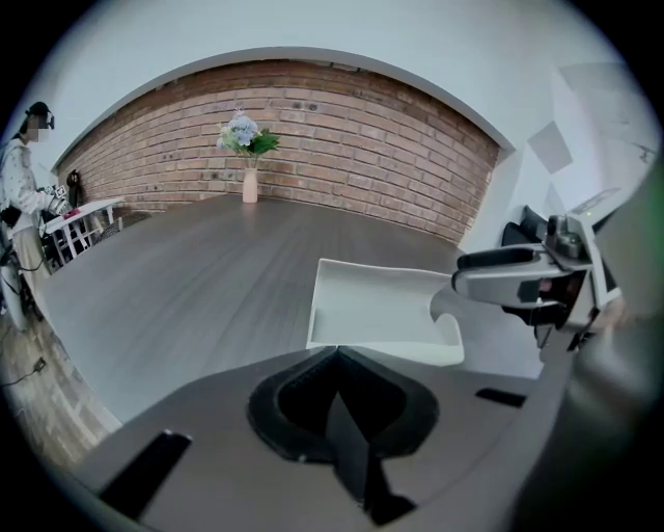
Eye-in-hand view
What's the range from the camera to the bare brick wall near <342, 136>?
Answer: 57.3 centimetres
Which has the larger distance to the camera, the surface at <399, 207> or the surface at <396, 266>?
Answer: the surface at <399, 207>
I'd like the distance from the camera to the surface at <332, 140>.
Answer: 58.1 centimetres
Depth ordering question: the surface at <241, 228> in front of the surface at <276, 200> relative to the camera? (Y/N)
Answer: Y
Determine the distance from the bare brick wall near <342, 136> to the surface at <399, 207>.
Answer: 43.5 centimetres
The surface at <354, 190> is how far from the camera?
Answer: 69.9 centimetres
